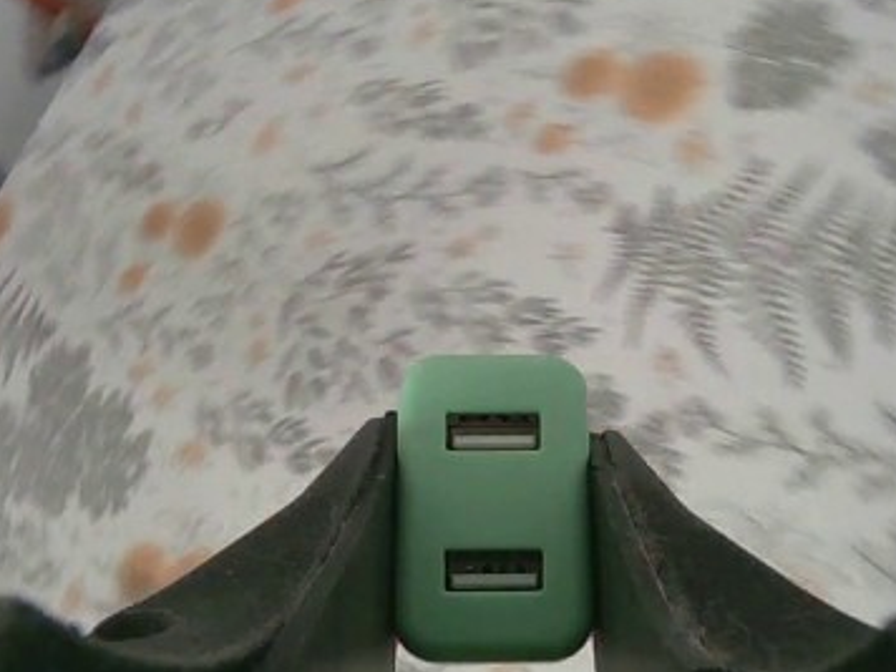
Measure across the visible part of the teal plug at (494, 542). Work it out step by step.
Actual size: about 3.9 cm
Opposite edges: (494, 358), (494, 660)
Size in pixels = 660 - 358 = 302 px
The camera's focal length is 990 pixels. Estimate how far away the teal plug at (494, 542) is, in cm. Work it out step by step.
Depth = focal length * actual size / size in pixels = 990 * 3.9 / 302 = 12.8 cm
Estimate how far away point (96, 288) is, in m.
0.625
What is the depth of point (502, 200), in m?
0.493
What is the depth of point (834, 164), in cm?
41.3
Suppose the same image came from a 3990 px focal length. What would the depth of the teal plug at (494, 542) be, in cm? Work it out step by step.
Depth = focal length * actual size / size in pixels = 3990 * 3.9 / 302 = 51.5 cm
